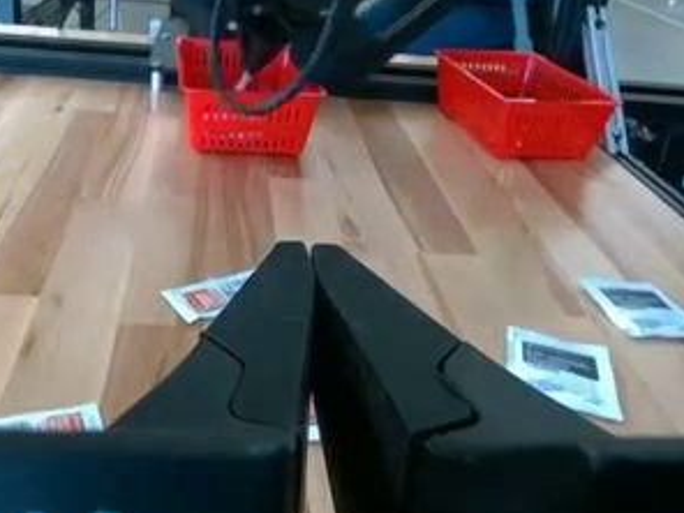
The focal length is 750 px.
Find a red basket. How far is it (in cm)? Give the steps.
Location: (525, 105)
Opposite edges: (439, 100), (610, 111)
Size in pixels = √((610 − 439)² + (111 − 100)²) = 171 px
Physical size ≈ 15.5 cm
Distance = focal length × physical size ÷ size in pixels = 750 × 15.5 ÷ 171 = 68.0 cm
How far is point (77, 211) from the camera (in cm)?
50.5
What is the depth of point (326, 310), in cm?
8.6
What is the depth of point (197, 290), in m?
0.429
